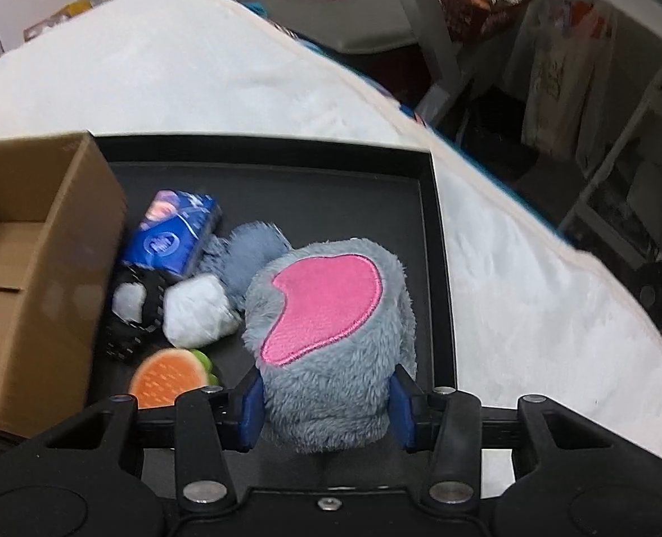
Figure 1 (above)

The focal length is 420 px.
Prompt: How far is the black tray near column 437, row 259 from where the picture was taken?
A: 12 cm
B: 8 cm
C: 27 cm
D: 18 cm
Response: C: 27 cm

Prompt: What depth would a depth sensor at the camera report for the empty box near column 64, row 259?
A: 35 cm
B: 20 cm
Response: B: 20 cm

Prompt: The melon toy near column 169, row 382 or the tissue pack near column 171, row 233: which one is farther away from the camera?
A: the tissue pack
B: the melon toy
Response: A: the tissue pack

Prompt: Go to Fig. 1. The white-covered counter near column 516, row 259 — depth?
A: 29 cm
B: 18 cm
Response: A: 29 cm

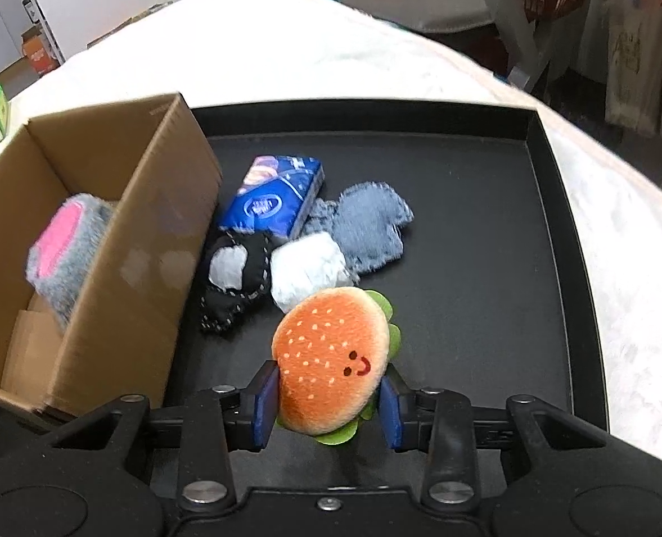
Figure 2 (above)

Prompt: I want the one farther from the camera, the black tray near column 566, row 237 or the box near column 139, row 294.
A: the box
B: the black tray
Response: B: the black tray

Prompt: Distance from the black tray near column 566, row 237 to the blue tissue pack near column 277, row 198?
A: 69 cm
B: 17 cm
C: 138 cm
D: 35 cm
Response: B: 17 cm

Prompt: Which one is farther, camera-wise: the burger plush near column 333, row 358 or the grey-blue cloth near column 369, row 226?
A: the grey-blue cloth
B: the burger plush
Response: A: the grey-blue cloth

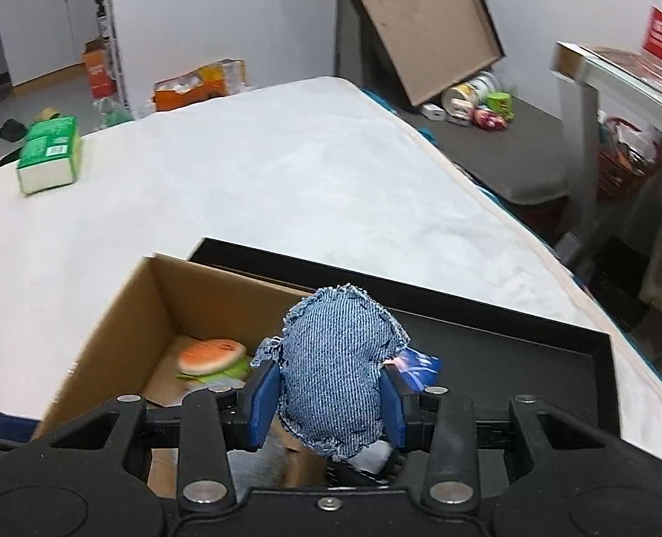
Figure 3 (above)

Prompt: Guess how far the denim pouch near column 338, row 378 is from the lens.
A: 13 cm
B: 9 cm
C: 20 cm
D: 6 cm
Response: A: 13 cm

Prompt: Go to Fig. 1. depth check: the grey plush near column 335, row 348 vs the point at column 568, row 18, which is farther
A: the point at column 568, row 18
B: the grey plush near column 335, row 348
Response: A: the point at column 568, row 18

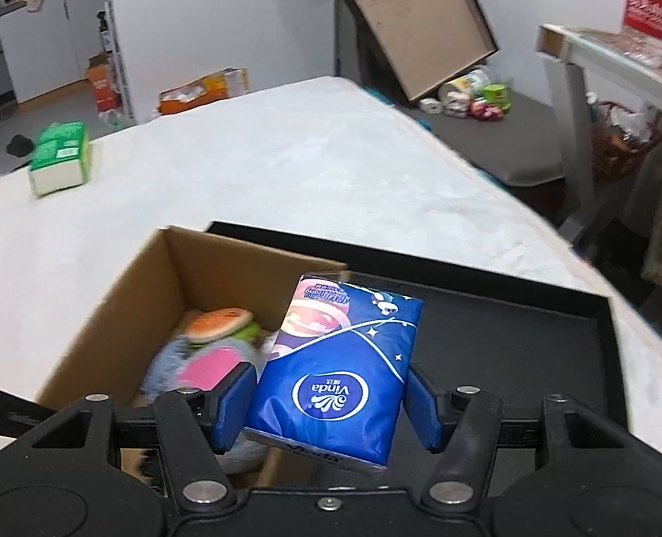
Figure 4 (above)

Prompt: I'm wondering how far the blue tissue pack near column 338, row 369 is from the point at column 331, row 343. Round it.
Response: 1 cm

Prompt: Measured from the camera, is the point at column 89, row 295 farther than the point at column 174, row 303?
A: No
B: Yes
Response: B: Yes

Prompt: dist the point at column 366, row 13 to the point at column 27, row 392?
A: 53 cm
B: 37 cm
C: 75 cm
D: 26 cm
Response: C: 75 cm

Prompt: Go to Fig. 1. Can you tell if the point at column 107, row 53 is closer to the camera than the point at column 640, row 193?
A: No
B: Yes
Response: B: Yes

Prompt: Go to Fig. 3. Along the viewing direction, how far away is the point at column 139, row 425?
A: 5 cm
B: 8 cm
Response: B: 8 cm

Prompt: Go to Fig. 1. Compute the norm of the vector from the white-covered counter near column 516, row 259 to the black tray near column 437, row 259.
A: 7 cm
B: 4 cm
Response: A: 7 cm

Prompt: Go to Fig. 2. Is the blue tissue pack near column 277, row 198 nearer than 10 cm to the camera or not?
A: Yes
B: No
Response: B: No

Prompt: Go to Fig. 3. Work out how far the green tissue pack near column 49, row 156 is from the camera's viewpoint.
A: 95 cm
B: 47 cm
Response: B: 47 cm

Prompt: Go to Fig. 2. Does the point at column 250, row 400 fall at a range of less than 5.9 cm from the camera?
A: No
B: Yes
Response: A: No

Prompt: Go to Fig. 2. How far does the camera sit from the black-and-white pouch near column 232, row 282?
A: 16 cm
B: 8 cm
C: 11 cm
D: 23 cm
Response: D: 23 cm

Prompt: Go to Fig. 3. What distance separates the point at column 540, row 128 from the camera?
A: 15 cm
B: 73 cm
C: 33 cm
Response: B: 73 cm

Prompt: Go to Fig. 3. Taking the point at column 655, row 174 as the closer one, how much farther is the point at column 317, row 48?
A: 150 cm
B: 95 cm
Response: B: 95 cm

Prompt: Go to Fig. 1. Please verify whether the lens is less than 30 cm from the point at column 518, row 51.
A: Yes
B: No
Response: B: No

